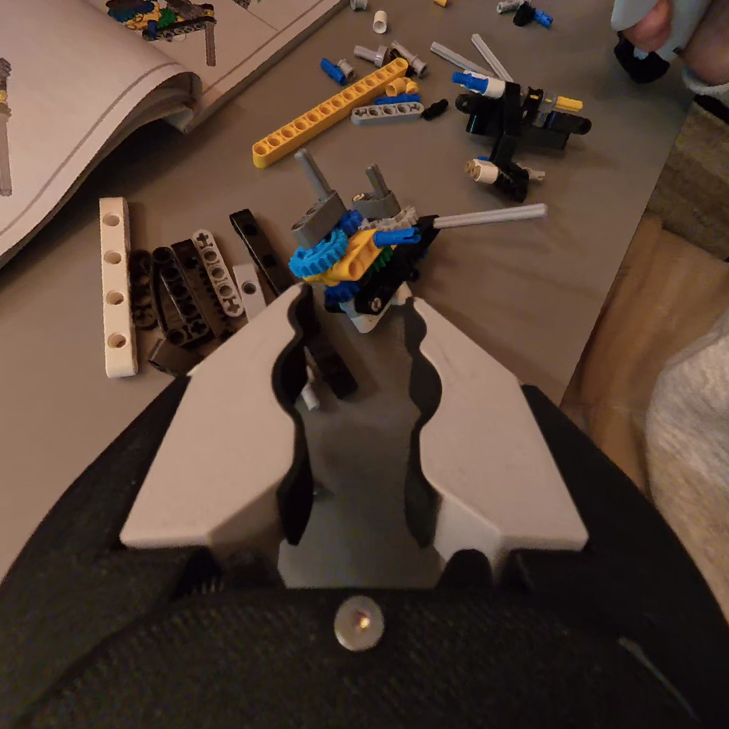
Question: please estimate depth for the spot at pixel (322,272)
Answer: 5.4 inches

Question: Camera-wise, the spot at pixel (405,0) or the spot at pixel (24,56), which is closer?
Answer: the spot at pixel (24,56)

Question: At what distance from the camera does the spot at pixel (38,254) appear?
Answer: 5.9 inches

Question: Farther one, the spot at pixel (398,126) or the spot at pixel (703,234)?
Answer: the spot at pixel (703,234)

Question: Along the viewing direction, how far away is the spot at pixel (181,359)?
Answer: 5.5 inches

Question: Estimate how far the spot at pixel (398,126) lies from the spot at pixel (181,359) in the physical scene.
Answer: 6.2 inches

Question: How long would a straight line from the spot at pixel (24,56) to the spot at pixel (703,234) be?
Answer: 63.4 inches

